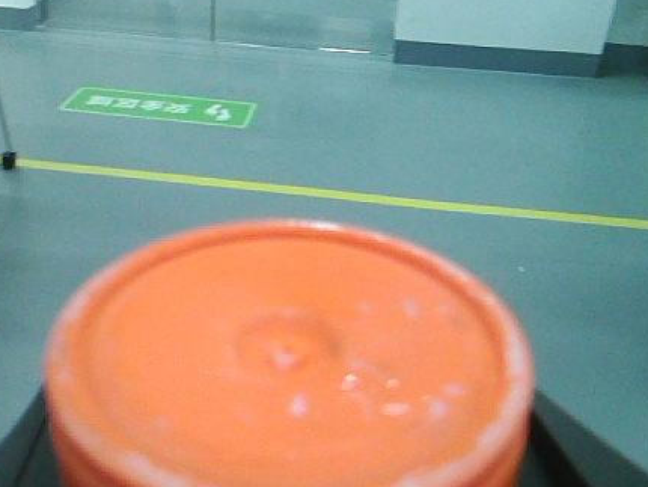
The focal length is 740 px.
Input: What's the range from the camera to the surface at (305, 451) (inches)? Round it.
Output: 3 inches
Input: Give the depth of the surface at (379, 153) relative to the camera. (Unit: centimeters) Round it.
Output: 277 centimeters
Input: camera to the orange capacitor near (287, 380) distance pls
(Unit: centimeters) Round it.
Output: 8 centimeters
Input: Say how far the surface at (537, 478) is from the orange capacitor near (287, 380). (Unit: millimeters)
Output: 37 millimeters
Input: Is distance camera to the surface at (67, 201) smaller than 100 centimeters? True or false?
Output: False
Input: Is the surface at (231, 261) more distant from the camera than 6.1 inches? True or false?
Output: False
